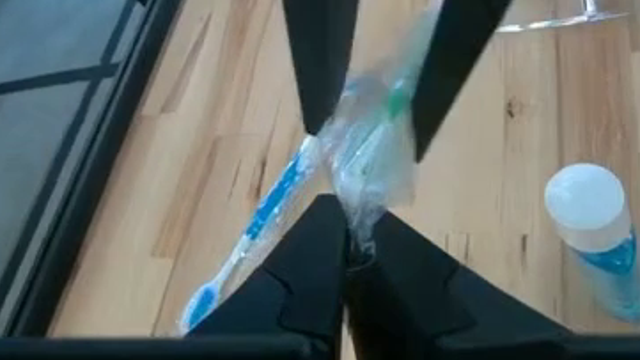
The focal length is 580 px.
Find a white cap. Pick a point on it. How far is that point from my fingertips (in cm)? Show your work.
Where the fingertips would meet: pixel (345, 208), depth ≈ 11.0 cm
White cap: pixel (585, 206), depth ≈ 17.6 cm
Forward = object depth − fingertip depth = 17.6 − 11.0 = 6.6 cm
Right of the fingertips ≈ 8.0 cm
Down from the fingertips ≈ 1.1 cm
Distance = √(forward² + right² + down²) = √(6.6² + 8.0² + 1.1²) = 10.4 cm
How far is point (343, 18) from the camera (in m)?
0.125
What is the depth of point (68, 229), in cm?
41.7
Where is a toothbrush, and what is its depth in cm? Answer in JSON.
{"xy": [266, 206], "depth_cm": 34.5}
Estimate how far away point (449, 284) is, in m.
0.069
